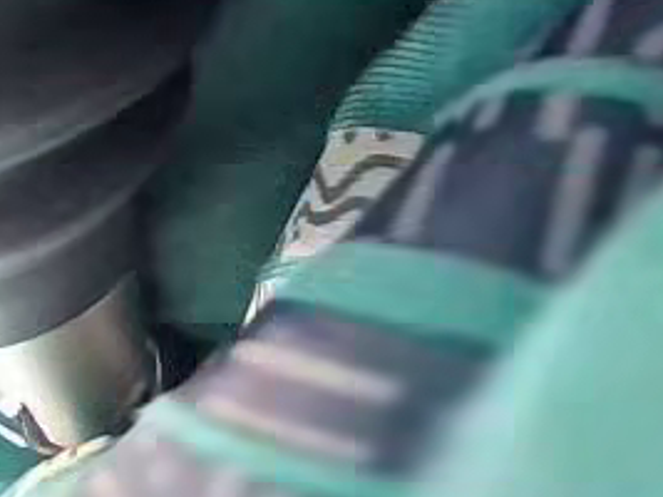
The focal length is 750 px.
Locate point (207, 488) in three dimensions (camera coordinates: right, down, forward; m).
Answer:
(-0.012, 0.022, 0.073)

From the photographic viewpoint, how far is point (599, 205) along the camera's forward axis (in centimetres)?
6.8

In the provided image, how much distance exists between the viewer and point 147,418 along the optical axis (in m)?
0.08

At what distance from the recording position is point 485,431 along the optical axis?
2.65 inches

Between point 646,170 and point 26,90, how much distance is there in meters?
0.05

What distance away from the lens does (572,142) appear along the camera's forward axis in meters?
0.07

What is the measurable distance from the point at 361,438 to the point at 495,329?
15 mm

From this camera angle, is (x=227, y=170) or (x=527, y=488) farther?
(x=227, y=170)

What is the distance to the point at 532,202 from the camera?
0.229 feet

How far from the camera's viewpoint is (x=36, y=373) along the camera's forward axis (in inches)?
3.50

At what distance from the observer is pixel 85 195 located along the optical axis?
69 millimetres

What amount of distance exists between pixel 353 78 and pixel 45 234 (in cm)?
3.4

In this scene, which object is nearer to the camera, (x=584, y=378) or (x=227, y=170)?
(x=584, y=378)

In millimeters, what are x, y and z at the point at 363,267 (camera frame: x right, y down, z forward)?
(3, 2, 76)

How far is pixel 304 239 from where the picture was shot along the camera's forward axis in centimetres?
8.5

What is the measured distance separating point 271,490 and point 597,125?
0.04m

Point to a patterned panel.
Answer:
(381, 351)
